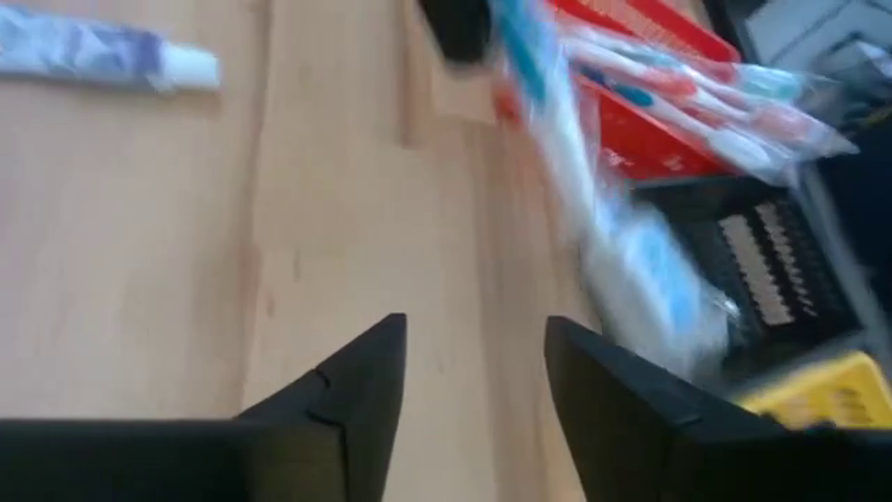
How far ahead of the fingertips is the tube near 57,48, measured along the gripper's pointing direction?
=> About 10.9 cm, forward only.
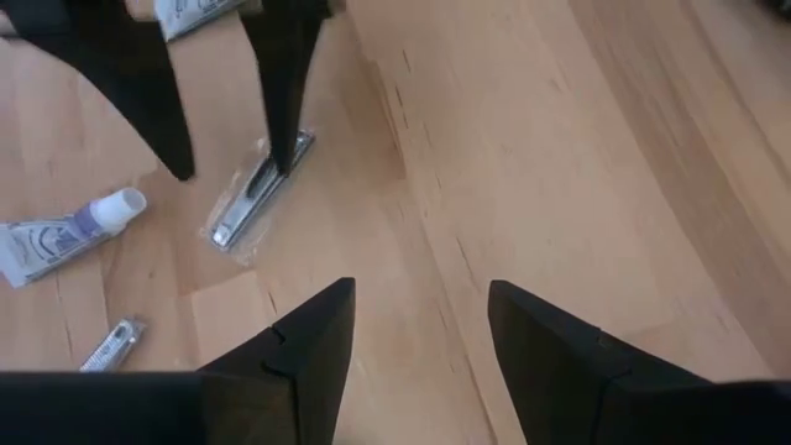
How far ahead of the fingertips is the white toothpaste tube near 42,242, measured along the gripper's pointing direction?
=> About 10.5 cm, forward only.
